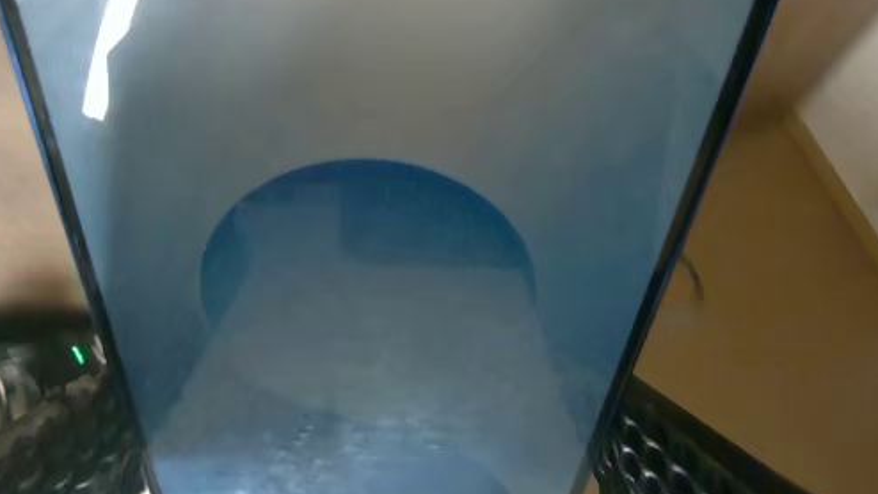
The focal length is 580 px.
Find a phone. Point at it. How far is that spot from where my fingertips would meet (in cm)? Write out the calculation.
Where the fingertips would meet: pixel (371, 399), depth ≈ 9.5 cm
Phone: pixel (383, 84), depth ≈ 6.1 cm
Forward = object depth - fingertip depth = 6.1 - 9.5 = -3.4 cm
Right of the fingertips ≈ 0.2 cm
Down from the fingertips ≈ -4.5 cm
Straight-line distance = √(forward² + right² + down²) = √((-3.4)² + 0.2² + (-4.5)²) = 5.6 cm
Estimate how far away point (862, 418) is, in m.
0.70
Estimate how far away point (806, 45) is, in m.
0.52
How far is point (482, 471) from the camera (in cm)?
9.2
